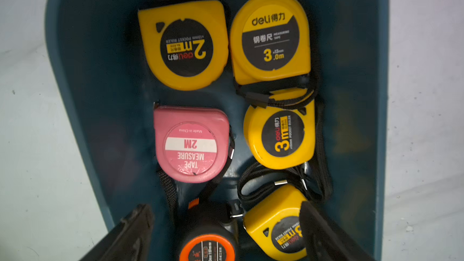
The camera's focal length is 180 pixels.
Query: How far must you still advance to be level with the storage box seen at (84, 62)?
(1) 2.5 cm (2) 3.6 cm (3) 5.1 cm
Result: (2)
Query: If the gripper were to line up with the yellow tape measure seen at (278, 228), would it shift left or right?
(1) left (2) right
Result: (2)
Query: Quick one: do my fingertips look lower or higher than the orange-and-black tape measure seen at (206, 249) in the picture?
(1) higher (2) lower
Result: (1)
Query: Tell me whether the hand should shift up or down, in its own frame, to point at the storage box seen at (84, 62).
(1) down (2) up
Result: (2)
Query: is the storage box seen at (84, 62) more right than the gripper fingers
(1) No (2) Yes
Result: (1)
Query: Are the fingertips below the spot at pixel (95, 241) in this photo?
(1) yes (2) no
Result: (2)
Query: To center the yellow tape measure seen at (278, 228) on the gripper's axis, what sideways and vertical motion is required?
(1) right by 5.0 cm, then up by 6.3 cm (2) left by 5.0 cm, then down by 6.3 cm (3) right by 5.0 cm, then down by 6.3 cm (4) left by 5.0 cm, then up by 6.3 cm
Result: (3)
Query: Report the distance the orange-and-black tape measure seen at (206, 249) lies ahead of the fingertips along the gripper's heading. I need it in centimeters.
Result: 1.8 cm
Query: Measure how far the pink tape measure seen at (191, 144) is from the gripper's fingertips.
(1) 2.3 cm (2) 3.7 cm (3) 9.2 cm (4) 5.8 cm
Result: (4)
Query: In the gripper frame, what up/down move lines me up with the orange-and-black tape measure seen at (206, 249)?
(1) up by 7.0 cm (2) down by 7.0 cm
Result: (2)
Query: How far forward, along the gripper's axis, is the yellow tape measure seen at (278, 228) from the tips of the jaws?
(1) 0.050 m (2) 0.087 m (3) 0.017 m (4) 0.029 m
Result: (4)
